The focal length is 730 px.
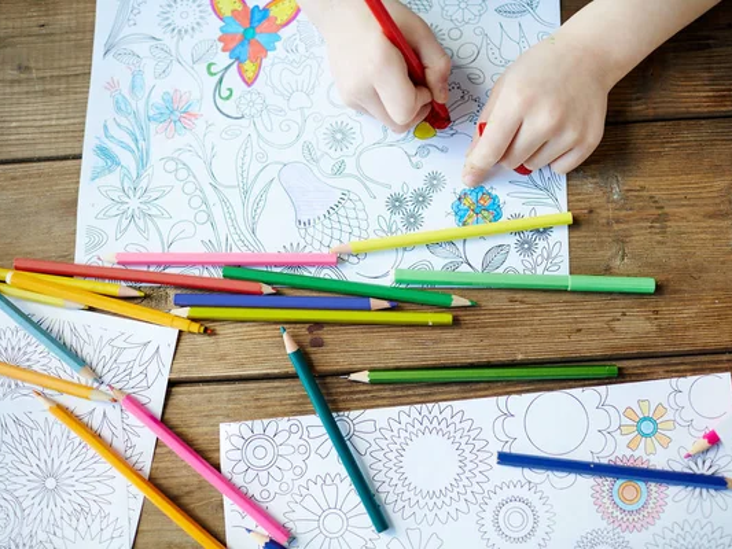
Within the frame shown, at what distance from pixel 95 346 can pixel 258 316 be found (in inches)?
5.1

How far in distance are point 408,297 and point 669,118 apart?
0.25 m

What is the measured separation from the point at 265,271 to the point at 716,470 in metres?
0.36

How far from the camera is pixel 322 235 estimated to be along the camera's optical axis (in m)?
0.57

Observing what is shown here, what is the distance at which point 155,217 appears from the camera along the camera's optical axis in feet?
1.90

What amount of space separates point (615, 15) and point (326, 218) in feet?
0.86

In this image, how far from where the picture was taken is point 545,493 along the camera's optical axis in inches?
20.5

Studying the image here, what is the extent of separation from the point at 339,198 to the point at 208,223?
105 millimetres

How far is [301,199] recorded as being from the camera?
571mm

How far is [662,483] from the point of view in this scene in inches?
20.4

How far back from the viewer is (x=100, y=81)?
606mm

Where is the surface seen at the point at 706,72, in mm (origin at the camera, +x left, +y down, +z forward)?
(-270, -161, 573)

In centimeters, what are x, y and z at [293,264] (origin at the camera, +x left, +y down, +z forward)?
(6, -1, 56)

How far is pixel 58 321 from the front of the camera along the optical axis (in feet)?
1.86

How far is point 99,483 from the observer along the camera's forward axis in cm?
54

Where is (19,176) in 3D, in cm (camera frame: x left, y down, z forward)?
(28, -8, 60)

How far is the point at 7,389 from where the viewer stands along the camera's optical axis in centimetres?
56

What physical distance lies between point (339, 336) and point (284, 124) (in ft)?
0.58
